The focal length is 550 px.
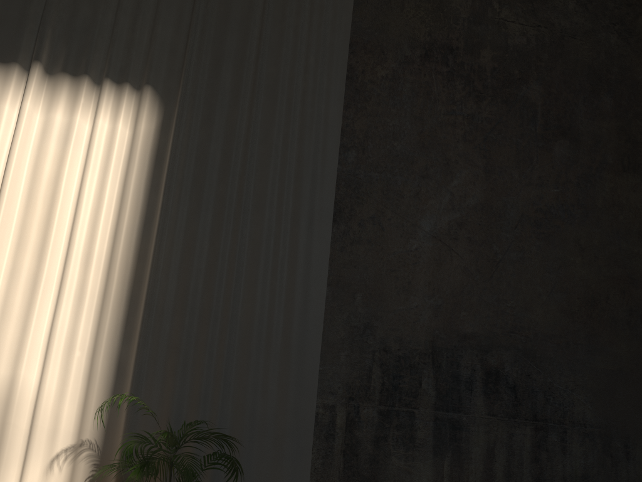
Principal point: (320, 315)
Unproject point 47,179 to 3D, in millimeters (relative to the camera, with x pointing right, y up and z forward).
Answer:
(-2498, 1238, 5029)

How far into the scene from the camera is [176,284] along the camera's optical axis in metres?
5.01

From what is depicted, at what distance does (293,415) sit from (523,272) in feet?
9.30

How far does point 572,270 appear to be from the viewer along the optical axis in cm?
582

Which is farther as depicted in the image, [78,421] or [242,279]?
[242,279]

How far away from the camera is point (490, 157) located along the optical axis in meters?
5.97

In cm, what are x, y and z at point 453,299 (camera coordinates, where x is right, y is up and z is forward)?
(133, 16, 555)

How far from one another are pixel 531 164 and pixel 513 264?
1193 mm

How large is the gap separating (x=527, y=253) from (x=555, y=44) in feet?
8.68

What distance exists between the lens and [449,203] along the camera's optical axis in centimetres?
578

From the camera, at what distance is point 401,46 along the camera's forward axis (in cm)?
611

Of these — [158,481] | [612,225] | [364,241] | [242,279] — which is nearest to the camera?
[158,481]

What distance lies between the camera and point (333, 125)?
18.4 feet

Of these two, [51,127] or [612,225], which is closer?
[51,127]

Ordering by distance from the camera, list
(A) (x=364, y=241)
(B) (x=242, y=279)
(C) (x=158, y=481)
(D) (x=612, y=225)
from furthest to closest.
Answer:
(D) (x=612, y=225)
(A) (x=364, y=241)
(B) (x=242, y=279)
(C) (x=158, y=481)

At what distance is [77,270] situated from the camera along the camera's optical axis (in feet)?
16.0

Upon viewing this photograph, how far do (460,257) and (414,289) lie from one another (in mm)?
617

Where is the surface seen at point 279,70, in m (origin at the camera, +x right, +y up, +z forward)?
(-0.42, 2.49, 5.61)

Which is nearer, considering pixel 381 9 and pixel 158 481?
pixel 158 481

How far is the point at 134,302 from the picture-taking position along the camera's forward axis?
4927 millimetres

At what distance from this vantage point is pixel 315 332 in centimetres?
511

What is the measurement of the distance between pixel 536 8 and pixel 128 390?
20.5ft

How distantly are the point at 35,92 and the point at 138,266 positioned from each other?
1.93 metres
